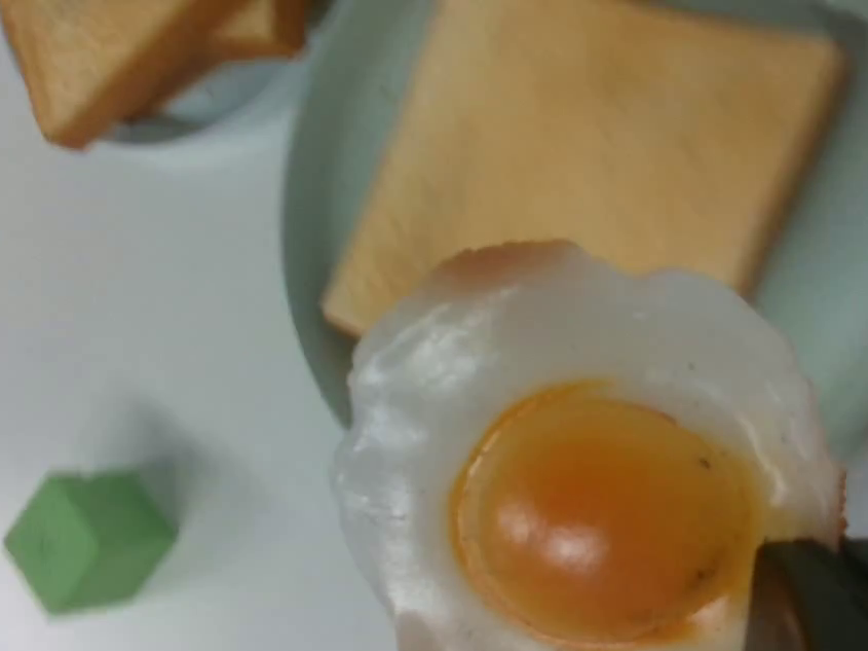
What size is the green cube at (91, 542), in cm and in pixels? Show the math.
Real size ≈ 5.1 cm
Endpoints: (47, 477), (129, 597)
Size in pixels = √((129 − 47)² + (597 − 477)²) = 145 px
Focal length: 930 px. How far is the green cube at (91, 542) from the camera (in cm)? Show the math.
Distance = focal length × real size / size in pixels = 930 × 5.1 / 145 = 32.7 cm
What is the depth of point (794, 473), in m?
0.109
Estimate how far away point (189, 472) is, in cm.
33.1
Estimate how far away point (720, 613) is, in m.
0.110
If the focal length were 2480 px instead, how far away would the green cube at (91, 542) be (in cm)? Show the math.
Distance = focal length × real size / size in pixels = 2480 × 5.1 / 145 = 87.2 cm
